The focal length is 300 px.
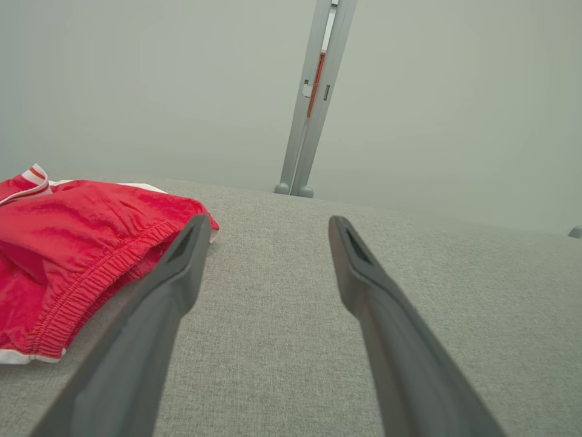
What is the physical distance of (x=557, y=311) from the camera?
349 mm

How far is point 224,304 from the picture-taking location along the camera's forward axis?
0.250 meters

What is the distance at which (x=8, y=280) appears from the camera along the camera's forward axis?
182 mm

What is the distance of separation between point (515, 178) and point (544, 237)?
408 millimetres

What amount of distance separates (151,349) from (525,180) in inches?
42.97

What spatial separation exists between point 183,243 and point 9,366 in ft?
0.633

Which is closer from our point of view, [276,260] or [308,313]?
[308,313]

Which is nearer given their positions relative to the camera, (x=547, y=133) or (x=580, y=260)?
(x=580, y=260)

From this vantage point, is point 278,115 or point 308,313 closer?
point 308,313

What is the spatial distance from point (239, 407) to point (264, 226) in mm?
205

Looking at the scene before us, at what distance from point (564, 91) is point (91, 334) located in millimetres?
1071

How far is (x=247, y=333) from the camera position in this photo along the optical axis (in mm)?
234

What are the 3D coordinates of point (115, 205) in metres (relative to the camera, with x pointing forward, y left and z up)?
(0.221, 0.139, 0.010)

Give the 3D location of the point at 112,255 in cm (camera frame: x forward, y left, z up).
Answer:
(20.0, 12.8, -2.7)

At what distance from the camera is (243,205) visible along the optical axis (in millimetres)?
401

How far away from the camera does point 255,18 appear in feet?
1.936

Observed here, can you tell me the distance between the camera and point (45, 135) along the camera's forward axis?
0.637m

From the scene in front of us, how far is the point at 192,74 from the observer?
0.625 metres

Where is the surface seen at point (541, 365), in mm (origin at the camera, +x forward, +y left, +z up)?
(276, -220, -129)

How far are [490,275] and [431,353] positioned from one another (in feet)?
1.254

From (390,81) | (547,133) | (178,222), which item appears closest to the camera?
(178,222)

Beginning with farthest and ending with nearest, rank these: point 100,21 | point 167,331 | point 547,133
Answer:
1. point 547,133
2. point 100,21
3. point 167,331

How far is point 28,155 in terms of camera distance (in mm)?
654
